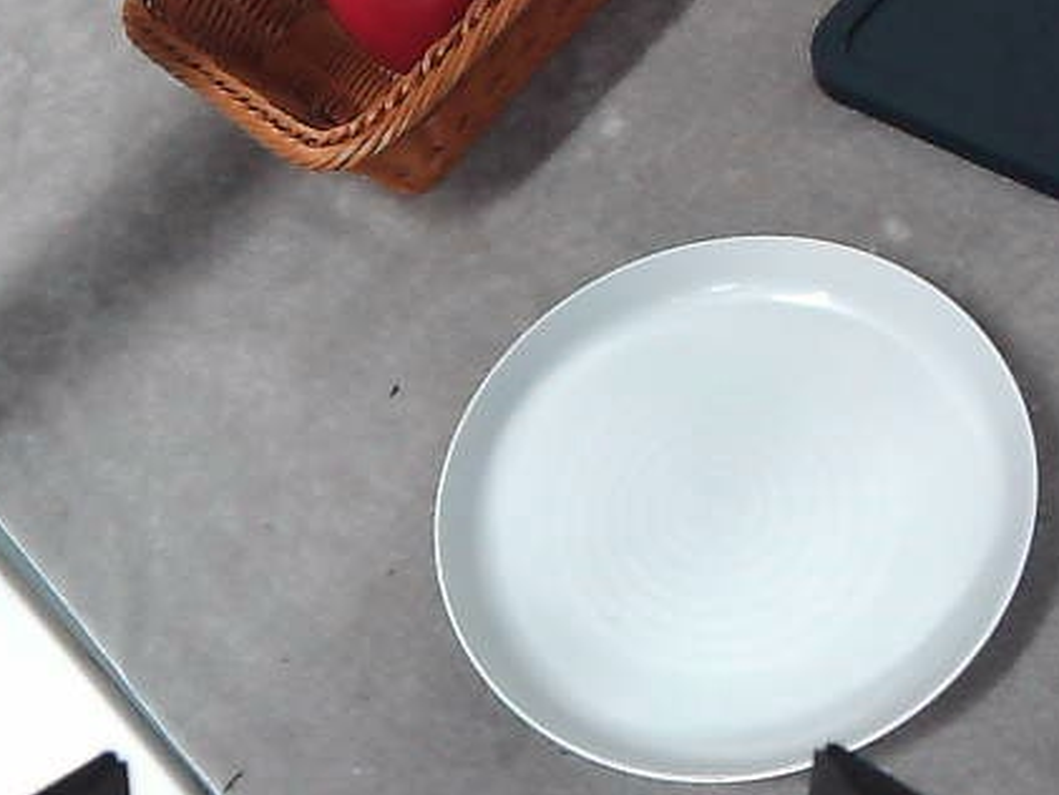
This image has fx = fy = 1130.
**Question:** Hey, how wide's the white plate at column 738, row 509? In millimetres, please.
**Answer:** Close to 184 mm.

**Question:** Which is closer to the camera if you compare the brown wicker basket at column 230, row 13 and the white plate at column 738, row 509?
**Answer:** It looks like the white plate is nearer.

